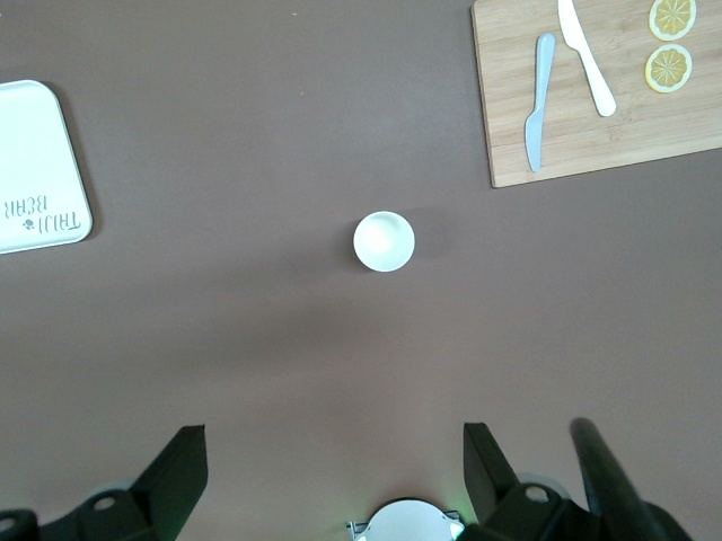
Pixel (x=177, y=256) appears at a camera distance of 63.3cm.
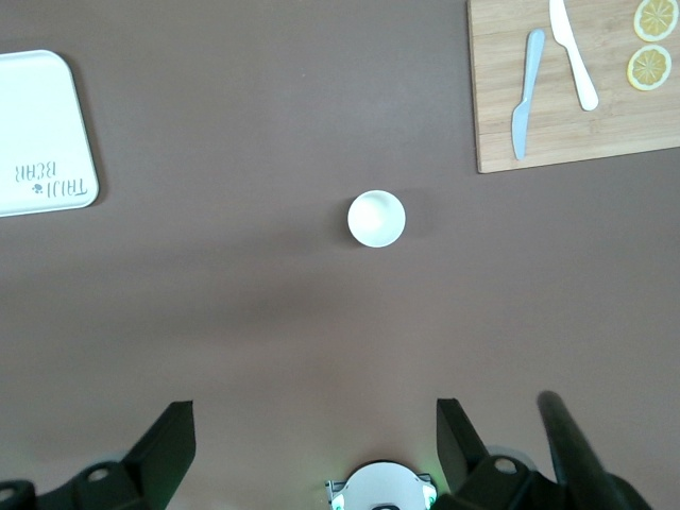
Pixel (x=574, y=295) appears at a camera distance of 65.8cm.
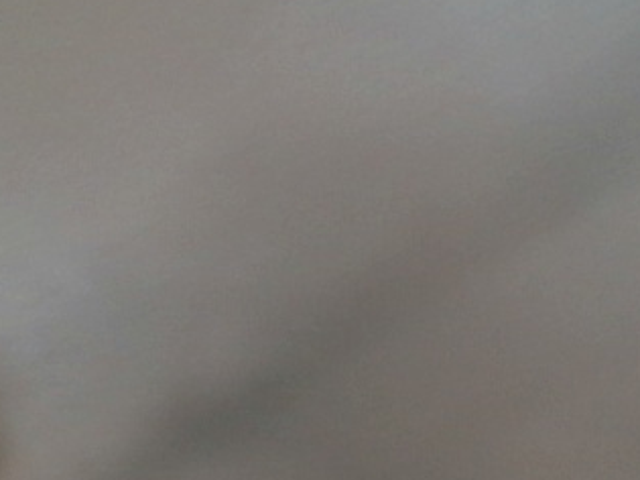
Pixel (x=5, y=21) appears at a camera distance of 28.3cm.
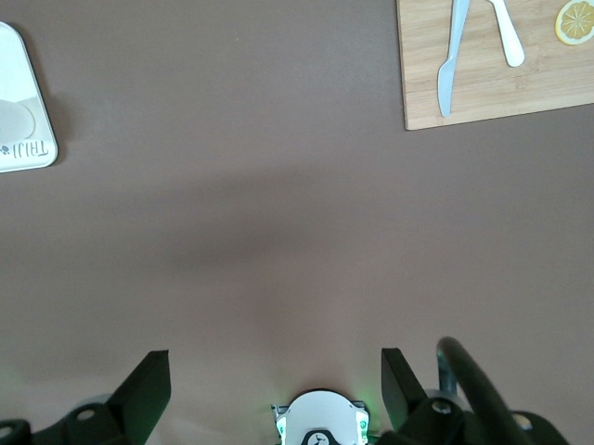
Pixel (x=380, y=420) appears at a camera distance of 73.5cm.
